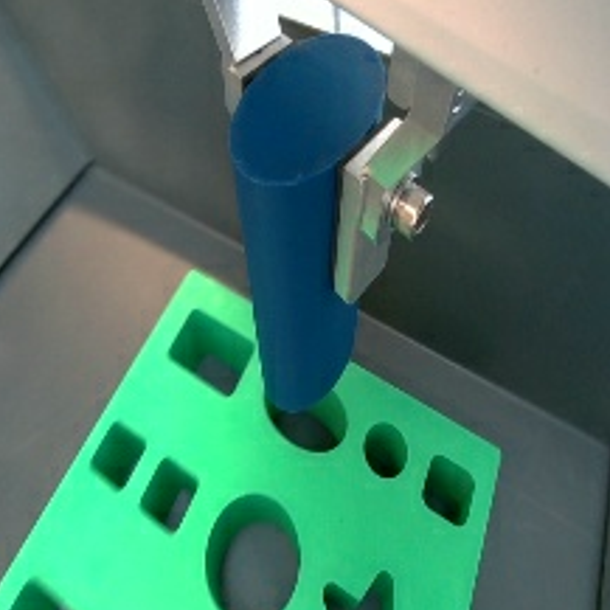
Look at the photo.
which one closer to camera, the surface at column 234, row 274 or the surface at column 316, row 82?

The surface at column 316, row 82

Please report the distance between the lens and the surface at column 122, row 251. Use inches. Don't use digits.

Fifteen inches

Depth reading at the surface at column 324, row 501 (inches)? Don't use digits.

Ten inches

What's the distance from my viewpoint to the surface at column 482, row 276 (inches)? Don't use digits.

Twelve inches

